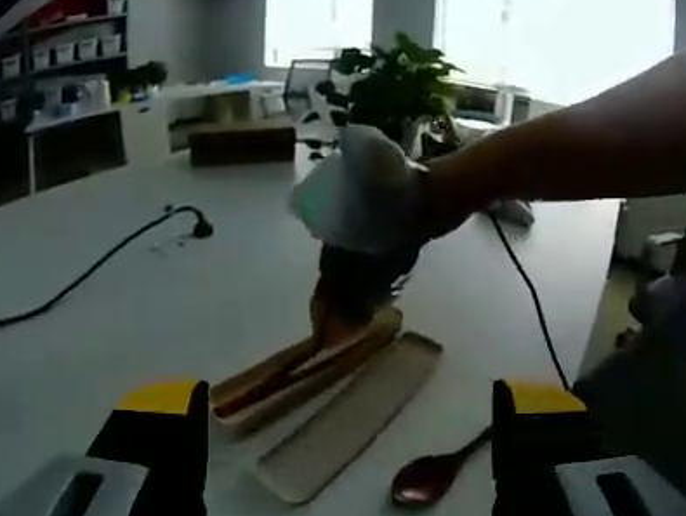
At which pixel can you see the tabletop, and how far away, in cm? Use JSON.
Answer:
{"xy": [136, 297], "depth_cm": 45.6}

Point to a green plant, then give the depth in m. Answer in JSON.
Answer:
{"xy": [395, 82], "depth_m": 0.938}

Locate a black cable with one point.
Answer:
(63, 292)

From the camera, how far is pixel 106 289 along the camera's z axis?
46.5cm

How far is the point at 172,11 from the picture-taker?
4.353m

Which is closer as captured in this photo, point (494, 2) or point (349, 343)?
point (349, 343)

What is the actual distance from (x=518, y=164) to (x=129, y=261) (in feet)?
1.862

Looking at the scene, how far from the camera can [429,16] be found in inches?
97.72

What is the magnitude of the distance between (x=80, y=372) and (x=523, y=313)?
552mm

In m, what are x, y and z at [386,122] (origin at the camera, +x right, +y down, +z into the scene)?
(0.121, -0.383, 0.991)

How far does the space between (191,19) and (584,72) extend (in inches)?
219.55

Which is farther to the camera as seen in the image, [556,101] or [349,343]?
[556,101]

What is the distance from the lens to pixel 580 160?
8.14 inches

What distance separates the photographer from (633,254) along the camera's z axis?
5.993ft

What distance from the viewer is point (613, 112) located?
18.3cm

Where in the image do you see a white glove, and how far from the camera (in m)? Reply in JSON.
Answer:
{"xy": [363, 191], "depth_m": 0.213}

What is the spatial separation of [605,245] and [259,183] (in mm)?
779

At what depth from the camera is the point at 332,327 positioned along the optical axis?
31.0 cm

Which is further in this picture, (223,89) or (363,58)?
(223,89)

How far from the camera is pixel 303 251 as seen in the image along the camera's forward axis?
582 mm

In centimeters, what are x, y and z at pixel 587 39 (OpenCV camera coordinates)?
(165.4, -144.0, 174.3)
